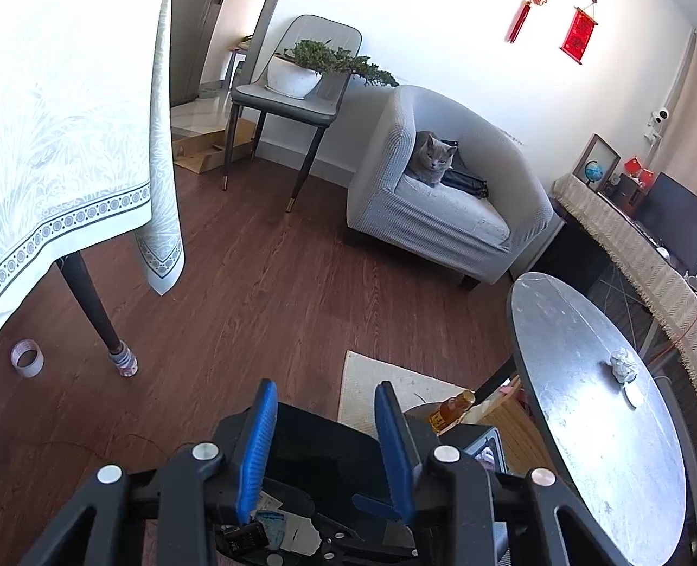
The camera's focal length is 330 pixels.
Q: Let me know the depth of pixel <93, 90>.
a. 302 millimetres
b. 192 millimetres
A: b
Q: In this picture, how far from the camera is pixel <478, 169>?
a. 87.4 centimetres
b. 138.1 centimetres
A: b
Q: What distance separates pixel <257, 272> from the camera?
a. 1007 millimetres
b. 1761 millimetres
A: a
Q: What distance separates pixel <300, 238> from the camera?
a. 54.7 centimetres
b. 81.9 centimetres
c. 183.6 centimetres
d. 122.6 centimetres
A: d
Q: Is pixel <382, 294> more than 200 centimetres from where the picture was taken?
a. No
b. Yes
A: a
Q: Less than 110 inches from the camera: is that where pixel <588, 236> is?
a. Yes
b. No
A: a
